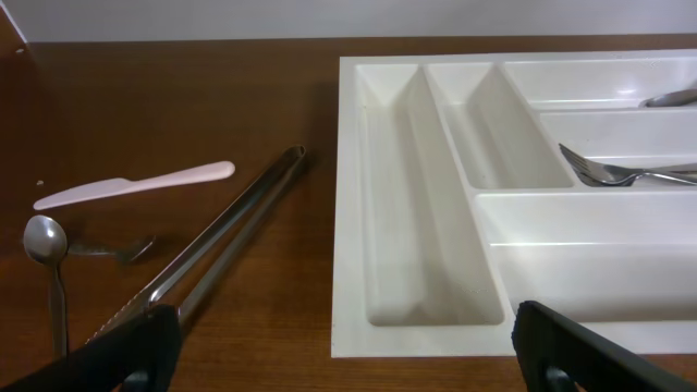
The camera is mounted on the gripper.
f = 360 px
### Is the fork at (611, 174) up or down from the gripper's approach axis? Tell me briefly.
It's down in the gripper's frame.

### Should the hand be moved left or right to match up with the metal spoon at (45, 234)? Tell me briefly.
Left, I think.

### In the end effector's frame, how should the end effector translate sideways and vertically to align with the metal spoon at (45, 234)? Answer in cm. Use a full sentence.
Move the gripper 23.2 cm to the left and 7.1 cm down.

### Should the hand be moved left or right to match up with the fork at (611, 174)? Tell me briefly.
Right, I think.

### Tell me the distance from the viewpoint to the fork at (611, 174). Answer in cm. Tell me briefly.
Somewhere near 32.4 cm.

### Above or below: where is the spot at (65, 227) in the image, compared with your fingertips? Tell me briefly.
The spot at (65, 227) appears above the fingertips in the image.

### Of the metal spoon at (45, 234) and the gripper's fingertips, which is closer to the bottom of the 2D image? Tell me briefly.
The gripper's fingertips are closer to the bottom edge than the metal spoon at (45, 234).

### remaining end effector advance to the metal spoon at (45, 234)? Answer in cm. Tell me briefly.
Estimated 15.5 cm.

